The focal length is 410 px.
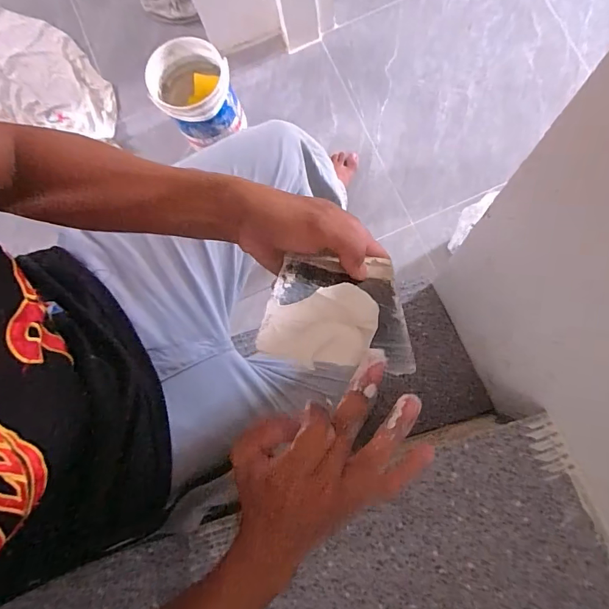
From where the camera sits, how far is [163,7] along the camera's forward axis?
1.233m

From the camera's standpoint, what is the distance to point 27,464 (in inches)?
12.12

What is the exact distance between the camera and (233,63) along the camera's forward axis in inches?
47.06

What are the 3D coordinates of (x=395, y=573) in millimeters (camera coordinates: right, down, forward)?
(105, 305, 446)

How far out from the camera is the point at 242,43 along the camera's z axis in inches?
46.32

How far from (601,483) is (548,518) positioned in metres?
0.070

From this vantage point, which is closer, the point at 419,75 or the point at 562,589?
the point at 562,589

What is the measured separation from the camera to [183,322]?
1.668ft

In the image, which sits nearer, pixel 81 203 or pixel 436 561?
pixel 81 203

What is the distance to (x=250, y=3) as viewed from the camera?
3.540ft

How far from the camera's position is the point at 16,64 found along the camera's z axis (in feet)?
4.045

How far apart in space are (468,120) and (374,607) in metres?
1.084

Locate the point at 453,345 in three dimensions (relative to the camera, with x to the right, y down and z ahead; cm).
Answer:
(26.1, 7.2, 69.2)

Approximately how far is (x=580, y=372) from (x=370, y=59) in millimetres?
1014

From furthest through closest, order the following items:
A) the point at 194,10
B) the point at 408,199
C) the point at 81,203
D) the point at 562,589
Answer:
1. the point at 194,10
2. the point at 408,199
3. the point at 562,589
4. the point at 81,203

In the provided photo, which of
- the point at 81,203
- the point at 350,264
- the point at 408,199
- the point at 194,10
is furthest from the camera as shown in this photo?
the point at 194,10

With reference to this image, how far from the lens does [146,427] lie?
0.487 meters

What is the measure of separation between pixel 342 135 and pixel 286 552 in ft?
3.370

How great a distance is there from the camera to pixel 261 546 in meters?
0.287

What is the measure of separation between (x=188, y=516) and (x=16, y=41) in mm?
1395

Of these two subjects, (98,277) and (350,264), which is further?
(98,277)

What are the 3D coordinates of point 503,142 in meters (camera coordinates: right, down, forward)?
(0.515, -0.414, 1.024)

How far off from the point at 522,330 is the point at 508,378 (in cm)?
8.6
